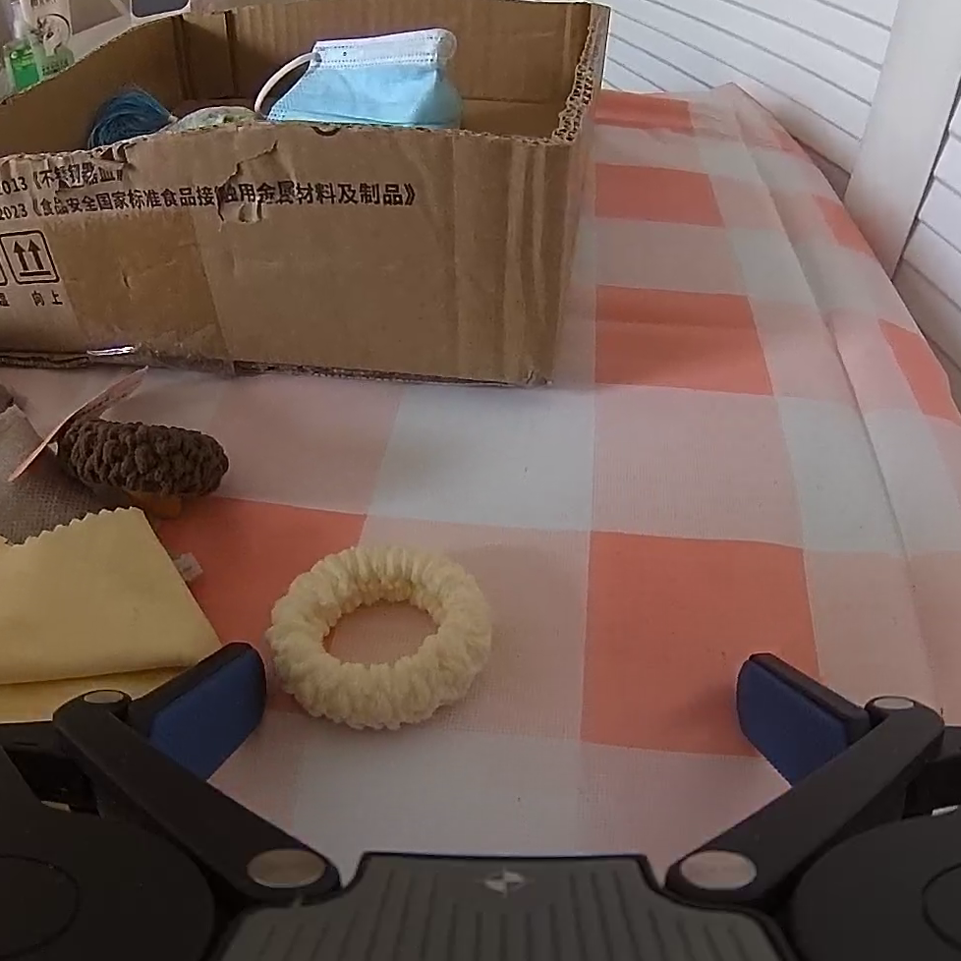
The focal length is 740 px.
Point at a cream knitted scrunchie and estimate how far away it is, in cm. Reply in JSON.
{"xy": [389, 694], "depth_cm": 14.1}
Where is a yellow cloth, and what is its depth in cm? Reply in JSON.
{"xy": [88, 600], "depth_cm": 13.6}
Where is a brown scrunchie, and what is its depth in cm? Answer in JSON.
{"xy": [105, 454], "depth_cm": 16.2}
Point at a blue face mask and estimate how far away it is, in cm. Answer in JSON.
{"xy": [389, 82], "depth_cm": 26.4}
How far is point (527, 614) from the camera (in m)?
0.166
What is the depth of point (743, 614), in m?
0.164
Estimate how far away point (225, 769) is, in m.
0.137
